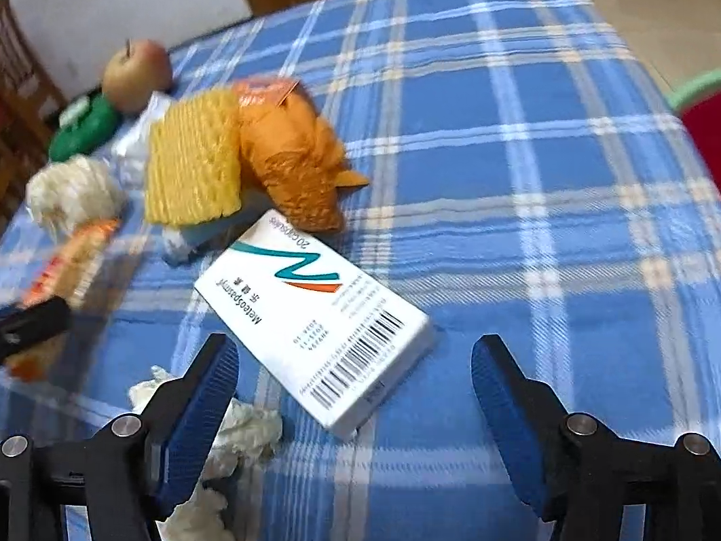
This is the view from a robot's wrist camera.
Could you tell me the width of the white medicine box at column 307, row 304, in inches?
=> About 1.9in
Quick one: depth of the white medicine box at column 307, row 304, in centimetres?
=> About 14.6cm
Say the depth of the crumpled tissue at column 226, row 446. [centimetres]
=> About 12.4cm
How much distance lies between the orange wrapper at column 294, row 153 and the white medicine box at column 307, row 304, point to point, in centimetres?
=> About 5.4cm
